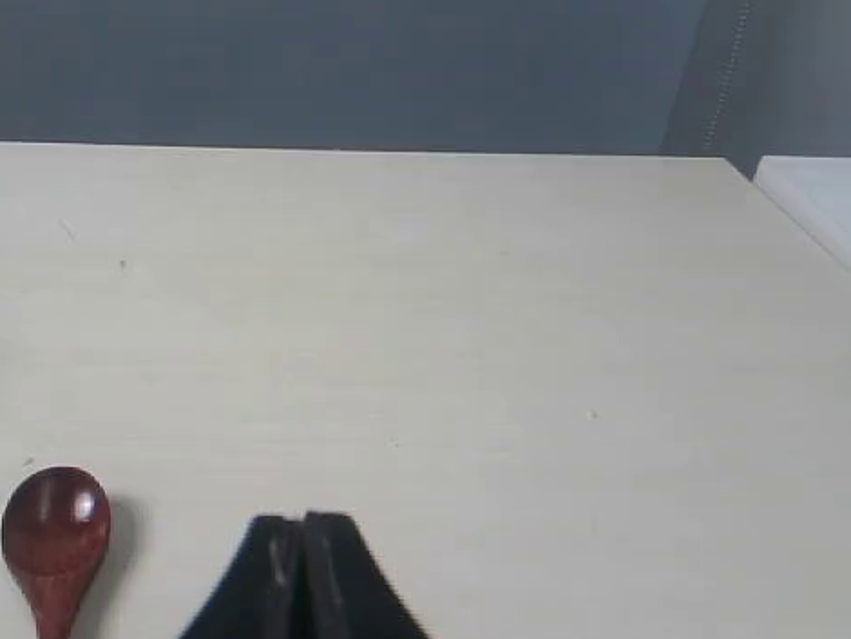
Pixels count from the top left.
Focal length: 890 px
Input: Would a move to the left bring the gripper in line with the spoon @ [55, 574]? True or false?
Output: True
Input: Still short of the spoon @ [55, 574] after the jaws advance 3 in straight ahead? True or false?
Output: True
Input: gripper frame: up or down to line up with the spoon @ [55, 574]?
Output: Down
